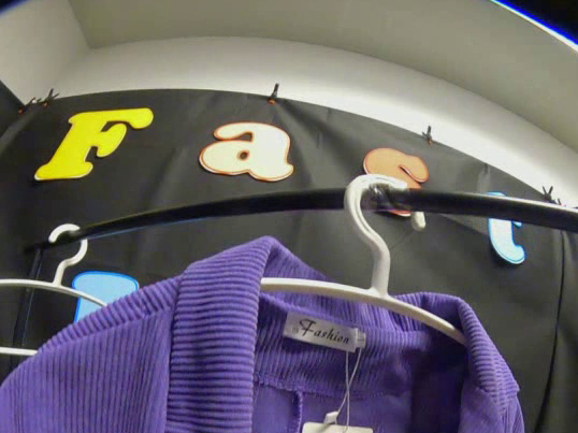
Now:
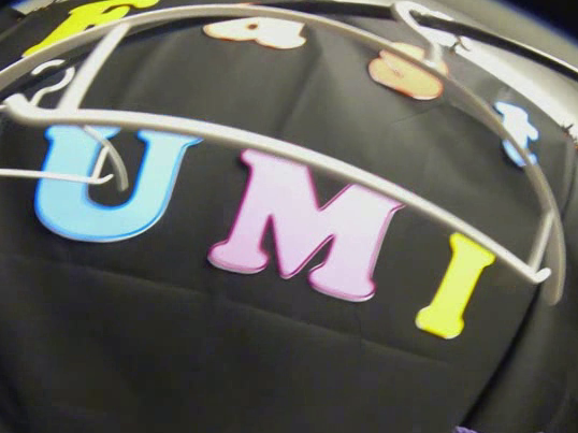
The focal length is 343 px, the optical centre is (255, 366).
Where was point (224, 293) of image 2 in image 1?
hidden
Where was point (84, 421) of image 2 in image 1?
out of view
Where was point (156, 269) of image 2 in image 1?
hidden
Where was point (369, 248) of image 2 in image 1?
hidden
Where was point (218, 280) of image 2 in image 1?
hidden
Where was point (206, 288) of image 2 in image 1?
hidden
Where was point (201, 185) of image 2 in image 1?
hidden
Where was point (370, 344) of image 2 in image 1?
out of view
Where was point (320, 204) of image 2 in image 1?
hidden
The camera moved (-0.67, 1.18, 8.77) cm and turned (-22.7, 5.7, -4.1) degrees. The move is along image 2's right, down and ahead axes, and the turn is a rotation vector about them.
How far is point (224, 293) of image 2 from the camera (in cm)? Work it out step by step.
Match in image 1: hidden, so can't triangulate
Estimated depth ≈ 50.5 cm
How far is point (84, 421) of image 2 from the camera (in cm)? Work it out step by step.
Match in image 1: out of view, so can't triangulate
Estimated depth ≈ 58.2 cm
